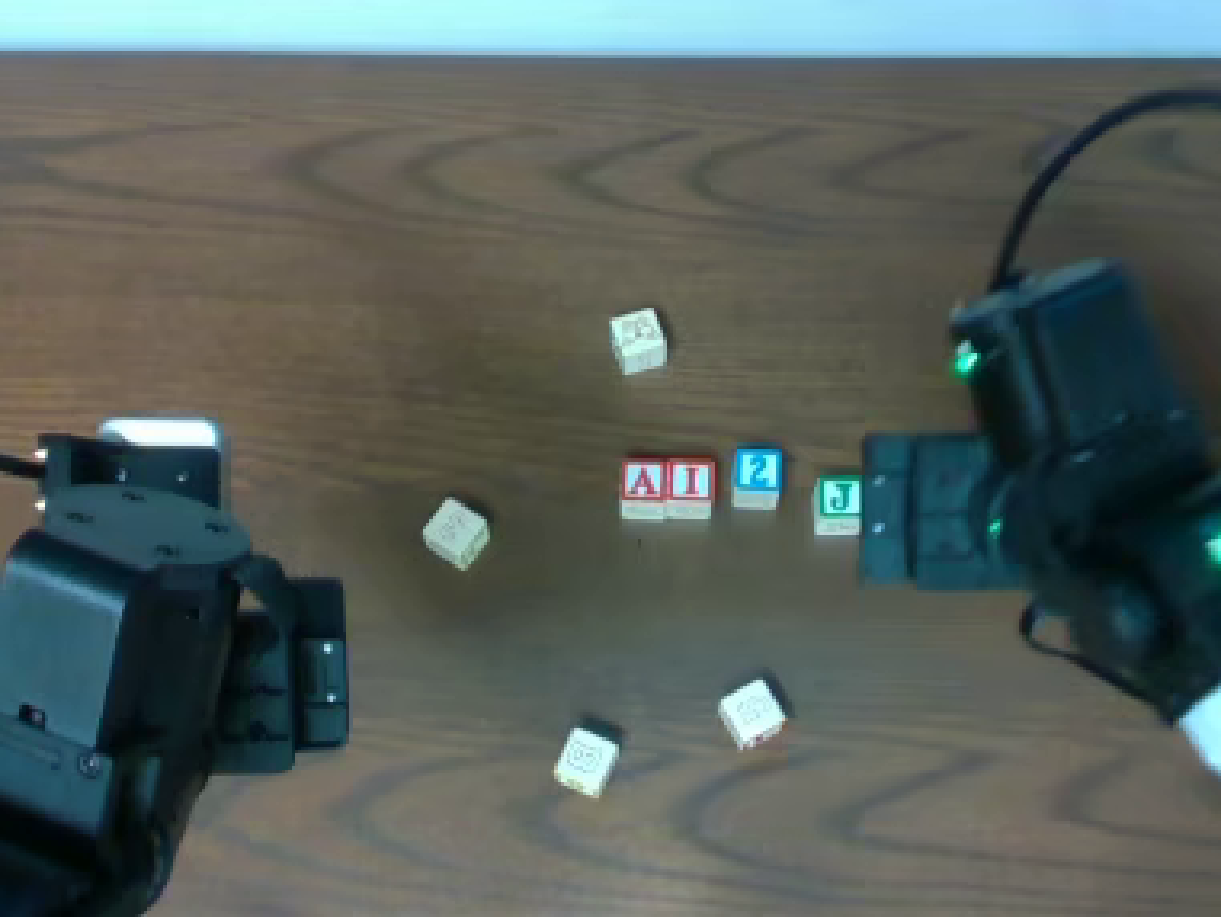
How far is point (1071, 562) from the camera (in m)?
0.48
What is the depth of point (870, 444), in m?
0.63
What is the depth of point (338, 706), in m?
0.56
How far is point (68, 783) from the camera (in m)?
0.40
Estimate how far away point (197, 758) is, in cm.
47.3
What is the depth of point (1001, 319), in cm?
50.2
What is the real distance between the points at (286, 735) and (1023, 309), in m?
0.30
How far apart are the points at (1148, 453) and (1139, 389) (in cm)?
2.2
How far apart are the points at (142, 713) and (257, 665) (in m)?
0.11
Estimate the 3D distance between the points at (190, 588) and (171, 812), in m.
0.08
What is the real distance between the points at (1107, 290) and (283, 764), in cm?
33.6
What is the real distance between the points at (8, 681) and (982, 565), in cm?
39.1
